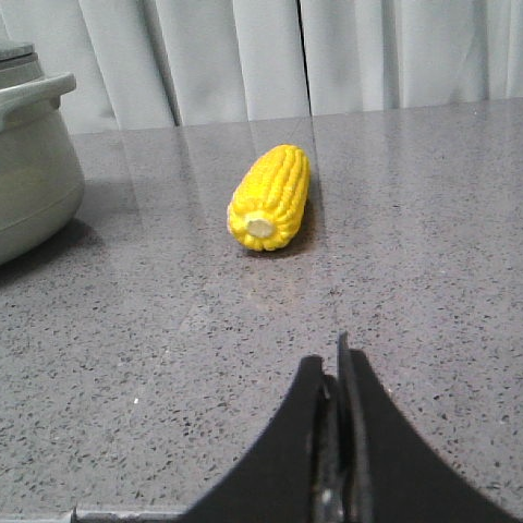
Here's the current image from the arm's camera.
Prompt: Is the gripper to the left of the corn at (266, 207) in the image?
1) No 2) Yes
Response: 1) No

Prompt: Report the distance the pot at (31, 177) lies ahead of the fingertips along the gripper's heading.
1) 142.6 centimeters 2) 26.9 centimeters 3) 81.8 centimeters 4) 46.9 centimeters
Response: 2) 26.9 centimeters

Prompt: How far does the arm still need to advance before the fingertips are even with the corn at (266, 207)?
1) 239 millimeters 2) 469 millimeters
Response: 1) 239 millimeters

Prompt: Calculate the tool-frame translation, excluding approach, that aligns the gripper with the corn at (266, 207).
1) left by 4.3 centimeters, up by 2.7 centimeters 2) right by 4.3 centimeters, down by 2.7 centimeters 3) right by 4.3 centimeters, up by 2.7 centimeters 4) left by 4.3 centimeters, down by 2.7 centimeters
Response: 4) left by 4.3 centimeters, down by 2.7 centimeters

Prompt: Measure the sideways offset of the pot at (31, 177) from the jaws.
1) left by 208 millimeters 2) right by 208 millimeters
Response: 1) left by 208 millimeters

